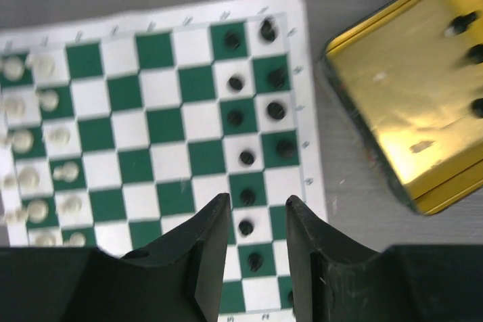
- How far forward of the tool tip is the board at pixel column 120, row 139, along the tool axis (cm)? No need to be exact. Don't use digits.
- thirteen centimetres
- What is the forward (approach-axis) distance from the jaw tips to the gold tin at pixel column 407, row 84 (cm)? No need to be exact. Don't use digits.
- sixteen centimetres
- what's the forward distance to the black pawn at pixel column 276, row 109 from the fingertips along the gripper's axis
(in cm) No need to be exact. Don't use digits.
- fourteen centimetres
